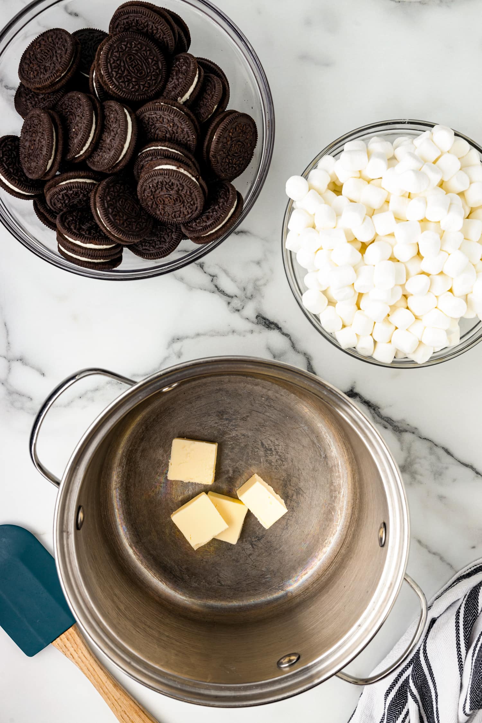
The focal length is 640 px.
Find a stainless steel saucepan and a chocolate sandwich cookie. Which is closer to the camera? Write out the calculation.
Stainless steel saucepan: pixel (253, 580), depth ≈ 50.5 cm
Chocolate sandwich cookie: pixel (41, 144), depth ≈ 39.3 cm
Compare the depths: 39.3 < 50.5
Closer: chocolate sandwich cookie
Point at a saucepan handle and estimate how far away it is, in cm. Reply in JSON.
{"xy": [51, 402], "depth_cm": 42.5}
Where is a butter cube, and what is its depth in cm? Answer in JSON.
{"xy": [199, 521], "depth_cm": 48.5}
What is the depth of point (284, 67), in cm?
47.0
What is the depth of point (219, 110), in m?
0.414
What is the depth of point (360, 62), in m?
0.468
